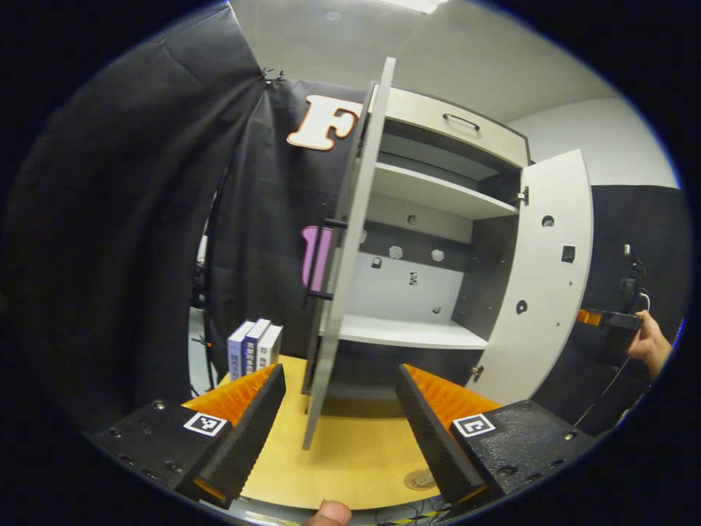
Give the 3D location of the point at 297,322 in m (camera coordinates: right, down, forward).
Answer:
(-0.202, 0.259, 0.851)

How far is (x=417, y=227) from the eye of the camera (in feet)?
2.533

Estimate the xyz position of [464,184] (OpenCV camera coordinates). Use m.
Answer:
(0.435, -0.340, 0.771)

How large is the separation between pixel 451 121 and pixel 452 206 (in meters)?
0.311

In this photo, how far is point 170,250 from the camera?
0.553 m

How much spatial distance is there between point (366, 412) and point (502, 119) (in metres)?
2.809

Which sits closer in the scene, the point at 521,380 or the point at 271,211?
the point at 521,380

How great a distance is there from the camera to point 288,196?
0.776 m

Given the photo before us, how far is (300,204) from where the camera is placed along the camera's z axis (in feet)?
2.580

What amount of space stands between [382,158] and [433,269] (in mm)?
475

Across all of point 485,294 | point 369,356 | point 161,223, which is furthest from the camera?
point 369,356

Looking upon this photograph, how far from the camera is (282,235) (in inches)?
31.09

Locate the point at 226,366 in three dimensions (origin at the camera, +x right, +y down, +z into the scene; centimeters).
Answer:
(-50.5, 48.2, 77.4)

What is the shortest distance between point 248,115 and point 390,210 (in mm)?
680

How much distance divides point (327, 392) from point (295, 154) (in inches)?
34.63

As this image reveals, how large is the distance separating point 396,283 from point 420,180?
1.318ft

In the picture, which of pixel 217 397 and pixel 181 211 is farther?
pixel 181 211

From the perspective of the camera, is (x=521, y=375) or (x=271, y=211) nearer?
(x=521, y=375)

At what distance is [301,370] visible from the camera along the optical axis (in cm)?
78.2

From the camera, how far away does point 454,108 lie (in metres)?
0.477

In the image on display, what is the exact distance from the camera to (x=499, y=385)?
0.424 m

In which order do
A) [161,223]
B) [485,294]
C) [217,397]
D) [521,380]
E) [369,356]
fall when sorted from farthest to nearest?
[369,356]
[485,294]
[161,223]
[521,380]
[217,397]

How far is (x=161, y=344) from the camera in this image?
0.543 meters
